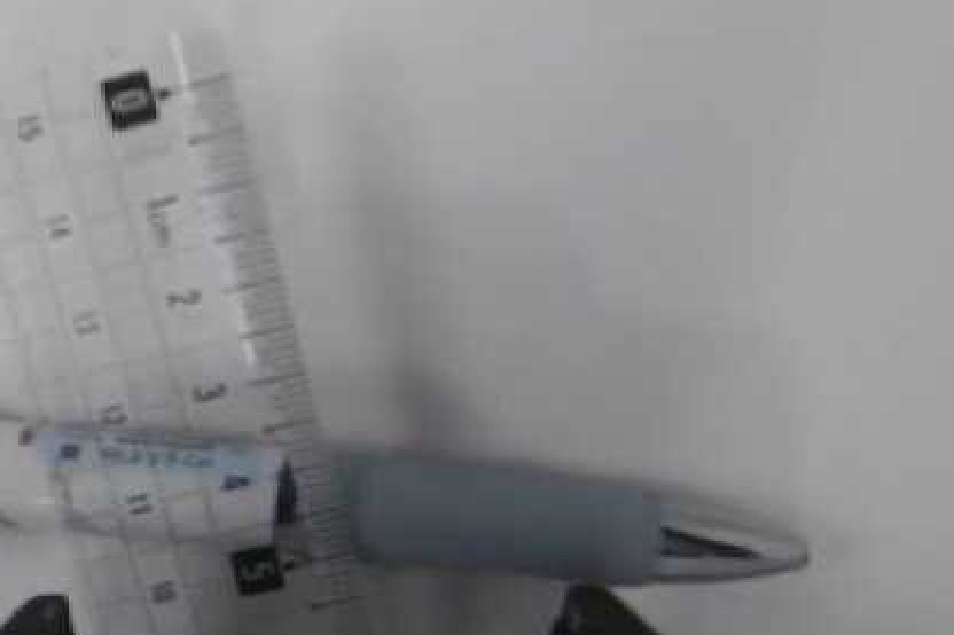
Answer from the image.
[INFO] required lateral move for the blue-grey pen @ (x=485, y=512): right
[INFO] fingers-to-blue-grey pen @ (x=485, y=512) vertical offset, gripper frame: 1.3 cm up
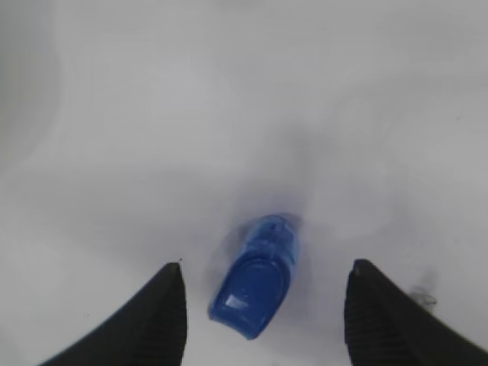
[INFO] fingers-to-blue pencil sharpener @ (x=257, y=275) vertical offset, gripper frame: 0.3 cm down
